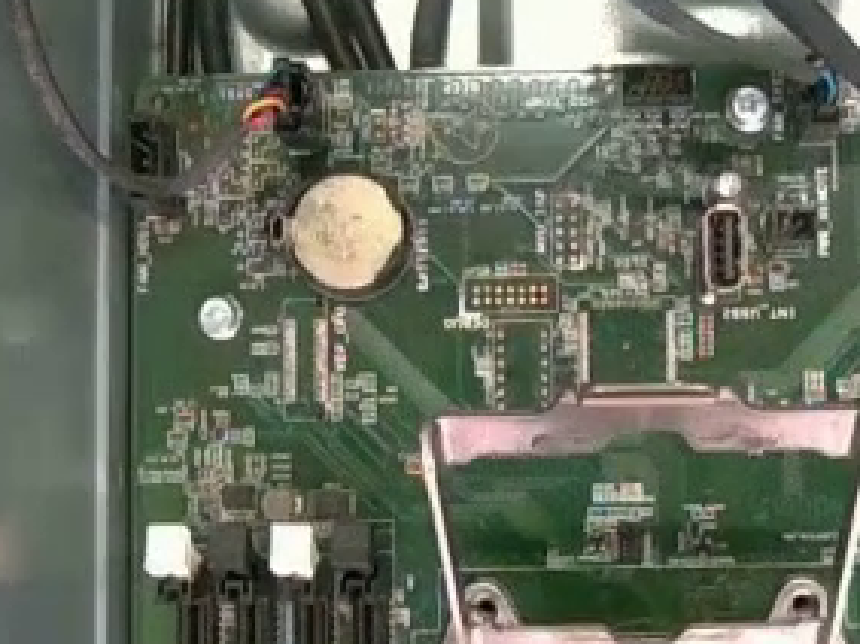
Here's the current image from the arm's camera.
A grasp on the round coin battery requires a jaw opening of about 2.2 cm.
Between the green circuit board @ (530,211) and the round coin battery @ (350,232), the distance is 3.2 cm.
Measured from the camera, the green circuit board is 21.5 cm away.
